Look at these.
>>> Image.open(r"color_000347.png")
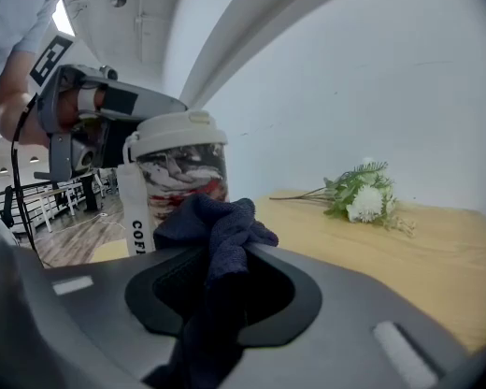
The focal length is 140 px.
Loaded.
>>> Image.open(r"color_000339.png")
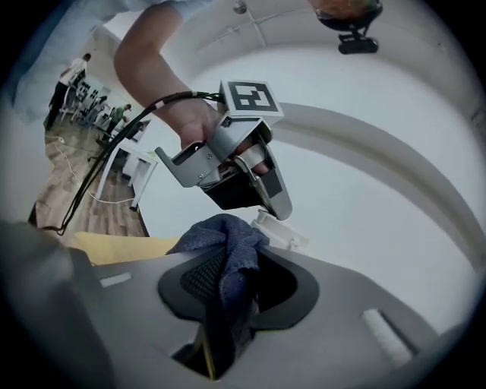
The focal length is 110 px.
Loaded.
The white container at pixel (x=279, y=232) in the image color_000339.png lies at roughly 0.135 m from the camera.
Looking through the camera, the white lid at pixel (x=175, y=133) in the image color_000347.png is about 0.084 m away.
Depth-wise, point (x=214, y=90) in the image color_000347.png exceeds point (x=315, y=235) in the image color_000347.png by 0.565 m.
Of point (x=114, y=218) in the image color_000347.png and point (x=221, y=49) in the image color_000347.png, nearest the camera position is point (x=221, y=49) in the image color_000347.png.
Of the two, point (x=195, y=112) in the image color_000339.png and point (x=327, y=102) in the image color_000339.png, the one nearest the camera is point (x=195, y=112) in the image color_000339.png.
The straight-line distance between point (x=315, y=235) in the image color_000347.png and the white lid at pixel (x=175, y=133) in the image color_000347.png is 0.258 m.
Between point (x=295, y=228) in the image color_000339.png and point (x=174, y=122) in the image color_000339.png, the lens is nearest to point (x=174, y=122) in the image color_000339.png.
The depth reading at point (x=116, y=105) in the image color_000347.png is 0.074 m.
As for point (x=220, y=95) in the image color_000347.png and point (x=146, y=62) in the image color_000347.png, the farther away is point (x=146, y=62) in the image color_000347.png.
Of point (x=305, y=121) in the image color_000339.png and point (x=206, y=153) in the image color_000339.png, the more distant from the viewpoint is point (x=305, y=121) in the image color_000339.png.
